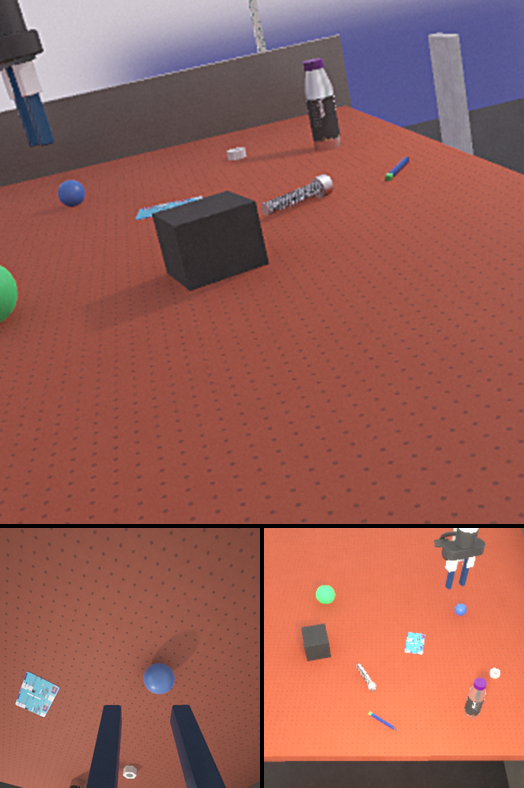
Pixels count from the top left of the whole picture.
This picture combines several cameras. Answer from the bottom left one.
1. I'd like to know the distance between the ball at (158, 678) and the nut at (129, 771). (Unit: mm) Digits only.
268
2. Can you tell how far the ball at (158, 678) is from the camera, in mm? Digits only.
185
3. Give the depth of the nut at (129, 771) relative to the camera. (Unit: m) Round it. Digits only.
0.34
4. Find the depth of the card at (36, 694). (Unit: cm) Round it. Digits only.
26
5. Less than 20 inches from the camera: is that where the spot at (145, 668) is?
Yes.
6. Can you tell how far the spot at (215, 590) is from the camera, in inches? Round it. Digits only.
7
